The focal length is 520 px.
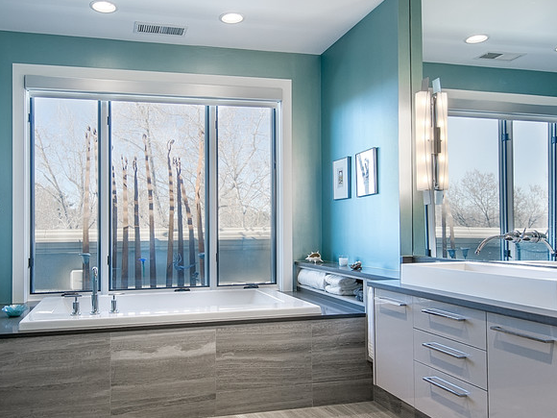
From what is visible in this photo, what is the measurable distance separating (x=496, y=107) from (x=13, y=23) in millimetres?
3250

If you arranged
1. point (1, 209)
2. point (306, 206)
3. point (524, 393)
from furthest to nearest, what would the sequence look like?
point (306, 206)
point (1, 209)
point (524, 393)

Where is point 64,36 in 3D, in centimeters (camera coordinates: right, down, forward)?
(-166, -134, 391)

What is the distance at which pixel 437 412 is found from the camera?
8.29 ft

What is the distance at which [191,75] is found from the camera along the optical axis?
4221 millimetres

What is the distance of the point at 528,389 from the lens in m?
1.99

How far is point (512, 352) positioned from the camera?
2.08 m

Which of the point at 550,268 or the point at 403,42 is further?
the point at 403,42

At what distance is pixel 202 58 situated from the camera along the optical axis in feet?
14.0

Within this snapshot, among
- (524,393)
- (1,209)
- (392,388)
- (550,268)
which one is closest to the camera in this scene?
(524,393)

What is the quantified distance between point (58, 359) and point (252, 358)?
1137mm

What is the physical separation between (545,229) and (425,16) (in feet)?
4.93

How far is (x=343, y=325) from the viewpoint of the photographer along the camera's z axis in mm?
3397

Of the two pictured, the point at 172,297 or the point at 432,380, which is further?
the point at 172,297

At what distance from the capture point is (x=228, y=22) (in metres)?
3.78

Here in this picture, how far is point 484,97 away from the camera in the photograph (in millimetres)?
2924

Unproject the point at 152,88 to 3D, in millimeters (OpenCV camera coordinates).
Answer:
(-1015, -958, 4093)

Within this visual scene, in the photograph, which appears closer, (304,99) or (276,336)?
(276,336)

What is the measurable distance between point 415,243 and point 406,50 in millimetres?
1215

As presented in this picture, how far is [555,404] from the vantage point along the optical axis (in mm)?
1874

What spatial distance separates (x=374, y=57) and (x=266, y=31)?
2.85 feet

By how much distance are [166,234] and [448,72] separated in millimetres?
2419

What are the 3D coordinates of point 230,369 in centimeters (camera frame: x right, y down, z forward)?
(-30, 97, 316)
